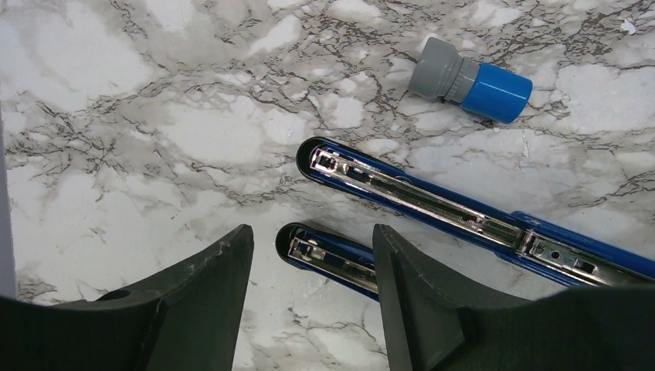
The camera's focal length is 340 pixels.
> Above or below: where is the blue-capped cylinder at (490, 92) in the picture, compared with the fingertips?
above
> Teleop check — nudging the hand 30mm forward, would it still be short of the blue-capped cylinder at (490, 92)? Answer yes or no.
yes
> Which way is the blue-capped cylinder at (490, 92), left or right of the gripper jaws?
right
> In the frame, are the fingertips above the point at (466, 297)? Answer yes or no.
yes
